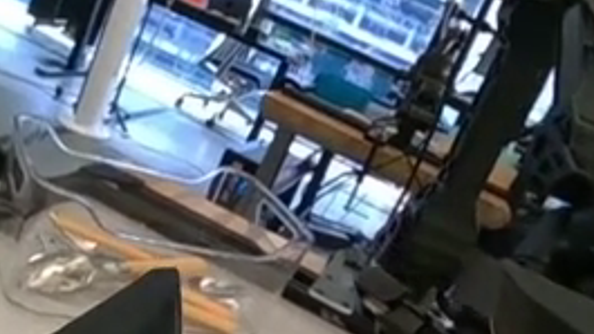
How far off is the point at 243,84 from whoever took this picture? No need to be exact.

about 4.12 m

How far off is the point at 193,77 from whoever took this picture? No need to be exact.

about 4.17 m

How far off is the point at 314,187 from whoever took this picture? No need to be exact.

about 2.86 m

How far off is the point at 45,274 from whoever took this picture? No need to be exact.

about 0.59 m

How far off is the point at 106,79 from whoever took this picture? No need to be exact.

about 3.49 m

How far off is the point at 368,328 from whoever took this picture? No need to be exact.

about 0.75 m

